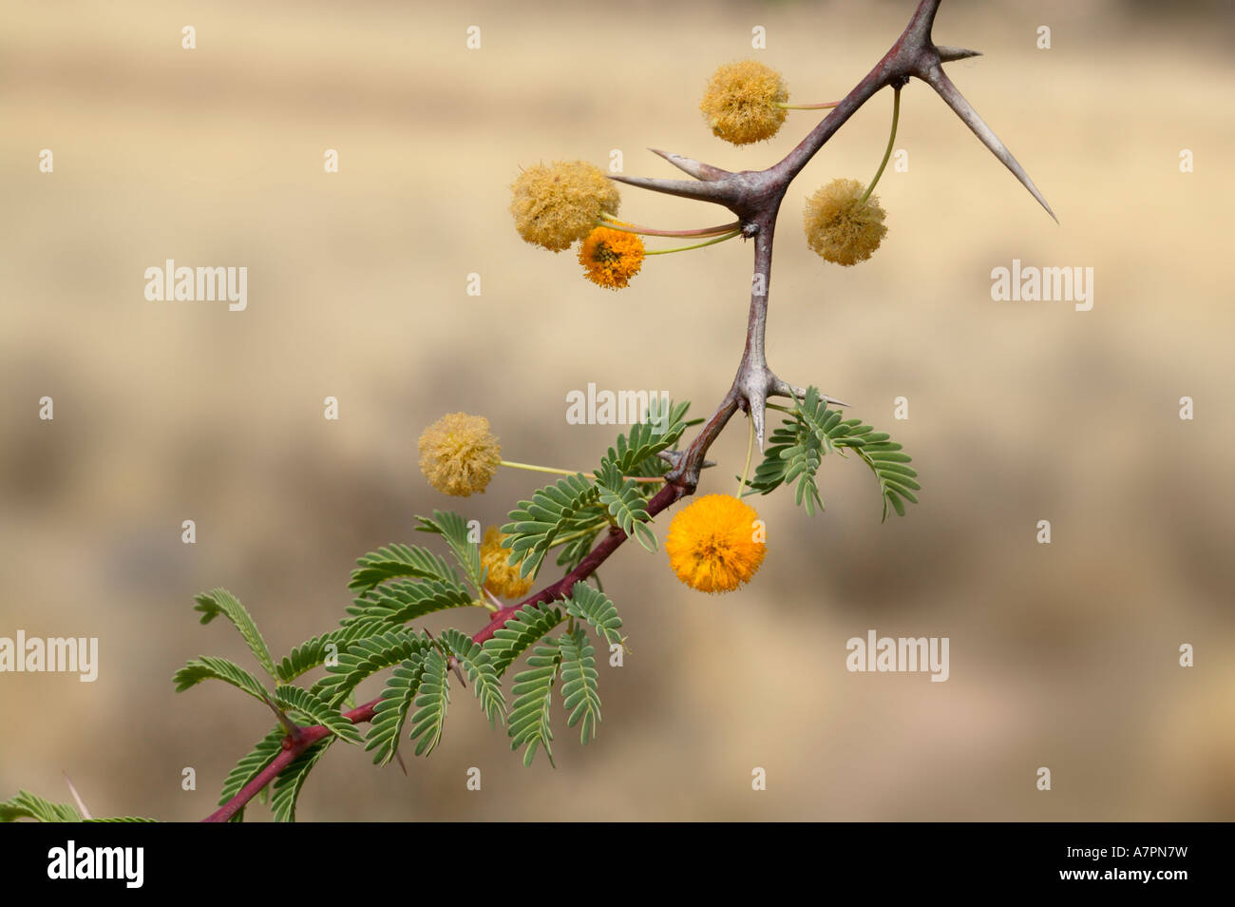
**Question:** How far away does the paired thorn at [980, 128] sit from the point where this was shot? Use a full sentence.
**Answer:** The camera is separated from the paired thorn at [980, 128] by 17 centimetres.

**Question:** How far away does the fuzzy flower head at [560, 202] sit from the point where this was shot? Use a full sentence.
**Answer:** The camera is separated from the fuzzy flower head at [560, 202] by 16 centimetres.

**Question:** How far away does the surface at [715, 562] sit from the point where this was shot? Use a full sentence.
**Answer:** The camera is separated from the surface at [715, 562] by 15 centimetres.

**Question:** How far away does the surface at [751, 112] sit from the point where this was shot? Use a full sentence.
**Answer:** The camera is separated from the surface at [751, 112] by 17 centimetres.

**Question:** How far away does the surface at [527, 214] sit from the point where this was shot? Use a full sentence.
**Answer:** The camera is separated from the surface at [527, 214] by 16 centimetres.

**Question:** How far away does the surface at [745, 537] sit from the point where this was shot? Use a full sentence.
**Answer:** The camera is separated from the surface at [745, 537] by 15 centimetres.

